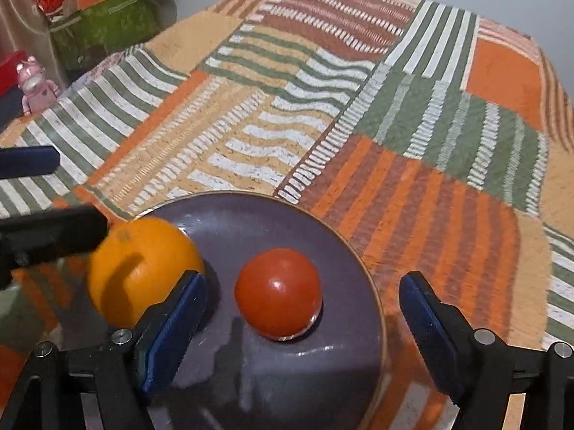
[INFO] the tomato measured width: 4.6 cm.
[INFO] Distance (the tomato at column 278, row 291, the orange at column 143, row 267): 6.8 cm.
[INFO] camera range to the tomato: 13.8 cm.
